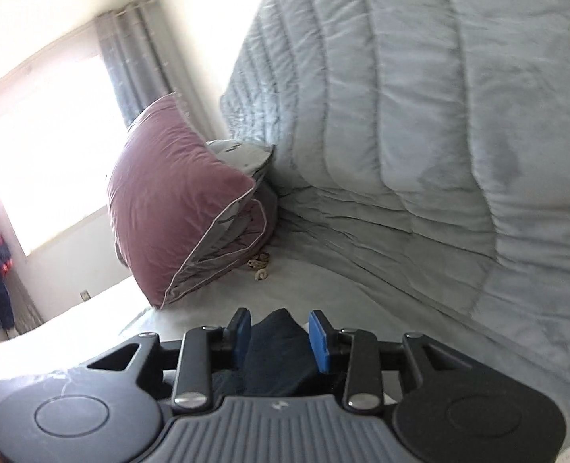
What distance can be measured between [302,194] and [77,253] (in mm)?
2344

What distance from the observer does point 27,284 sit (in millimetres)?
1936

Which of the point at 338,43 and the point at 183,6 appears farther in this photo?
the point at 183,6

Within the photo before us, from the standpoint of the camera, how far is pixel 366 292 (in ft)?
1.399

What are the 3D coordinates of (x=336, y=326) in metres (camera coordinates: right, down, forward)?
(0.073, 0.133, 0.397)

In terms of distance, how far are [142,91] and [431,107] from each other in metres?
2.416

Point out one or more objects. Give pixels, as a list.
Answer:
- bright window (49, 171)
- dark garment (275, 361)

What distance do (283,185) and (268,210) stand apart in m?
0.098

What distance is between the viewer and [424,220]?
0.344m

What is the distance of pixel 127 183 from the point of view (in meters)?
0.680

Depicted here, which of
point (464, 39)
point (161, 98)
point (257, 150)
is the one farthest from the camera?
point (161, 98)

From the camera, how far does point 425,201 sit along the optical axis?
0.309 m

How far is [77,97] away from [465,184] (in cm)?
295.8

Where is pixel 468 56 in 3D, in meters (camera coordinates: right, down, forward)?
(0.169, -0.163, 0.197)

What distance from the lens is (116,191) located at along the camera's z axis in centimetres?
71.1

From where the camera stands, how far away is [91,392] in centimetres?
4.9

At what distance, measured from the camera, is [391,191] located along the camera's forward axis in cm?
36.8

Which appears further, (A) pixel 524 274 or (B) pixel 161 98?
(B) pixel 161 98
